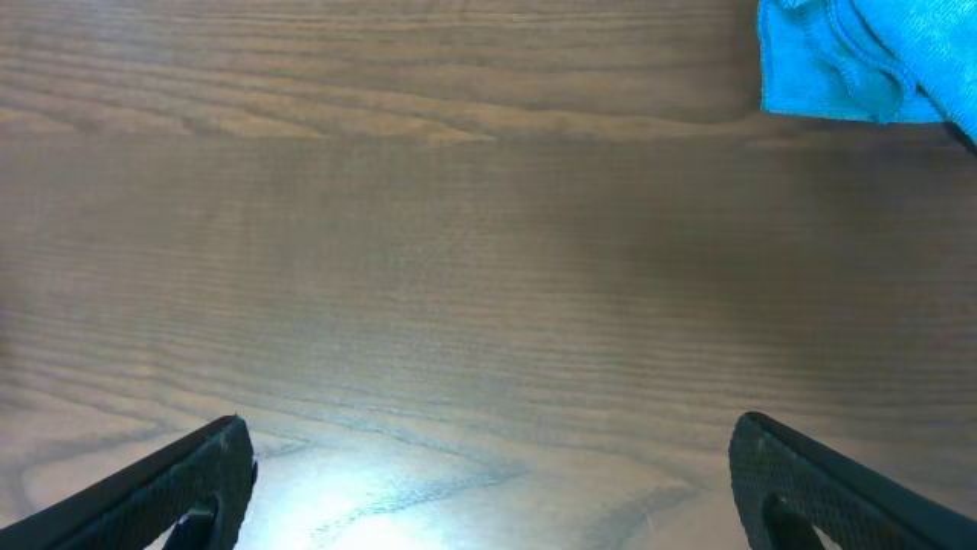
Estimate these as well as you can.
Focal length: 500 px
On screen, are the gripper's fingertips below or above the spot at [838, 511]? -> Above
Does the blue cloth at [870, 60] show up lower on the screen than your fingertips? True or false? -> False
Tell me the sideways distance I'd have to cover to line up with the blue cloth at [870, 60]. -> 19.5cm to the right
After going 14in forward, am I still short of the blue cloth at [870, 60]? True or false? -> False
